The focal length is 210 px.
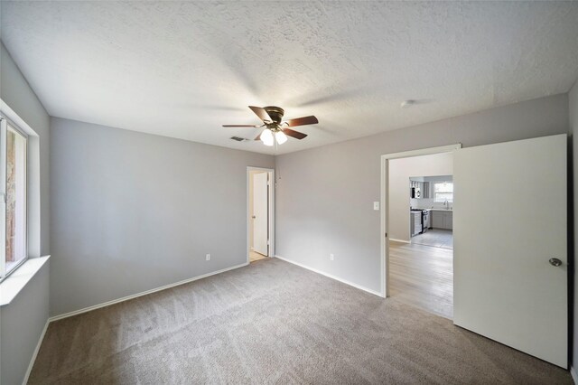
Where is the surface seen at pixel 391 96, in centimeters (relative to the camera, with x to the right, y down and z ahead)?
(99, -93, 203)

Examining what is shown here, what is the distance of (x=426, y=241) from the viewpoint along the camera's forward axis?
6.61m

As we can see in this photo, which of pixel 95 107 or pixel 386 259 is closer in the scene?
pixel 95 107

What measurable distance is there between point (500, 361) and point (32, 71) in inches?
184

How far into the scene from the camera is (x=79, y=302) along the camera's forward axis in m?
2.67

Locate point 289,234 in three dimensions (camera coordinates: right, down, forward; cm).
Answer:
(1, 95, 475)

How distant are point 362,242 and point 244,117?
2.63 meters

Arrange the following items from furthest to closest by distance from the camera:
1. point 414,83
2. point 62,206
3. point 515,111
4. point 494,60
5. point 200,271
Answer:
point 200,271, point 62,206, point 515,111, point 414,83, point 494,60

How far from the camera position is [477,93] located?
6.45 feet

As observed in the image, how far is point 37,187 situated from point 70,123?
0.96 m

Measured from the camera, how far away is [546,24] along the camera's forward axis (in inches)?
46.3

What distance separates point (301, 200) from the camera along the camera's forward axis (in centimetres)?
448

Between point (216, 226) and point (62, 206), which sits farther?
point (216, 226)

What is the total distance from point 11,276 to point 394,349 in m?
3.44

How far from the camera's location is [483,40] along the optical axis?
1294 millimetres

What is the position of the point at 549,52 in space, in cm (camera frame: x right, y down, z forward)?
(176, -94, 141)

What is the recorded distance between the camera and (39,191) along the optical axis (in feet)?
7.14

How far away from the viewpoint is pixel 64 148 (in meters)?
2.61

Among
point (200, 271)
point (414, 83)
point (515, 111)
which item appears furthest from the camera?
point (200, 271)

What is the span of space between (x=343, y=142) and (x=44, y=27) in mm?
3442

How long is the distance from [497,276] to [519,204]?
0.76 meters

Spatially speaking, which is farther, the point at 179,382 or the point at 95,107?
the point at 95,107

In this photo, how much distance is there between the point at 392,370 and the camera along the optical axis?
1827 millimetres
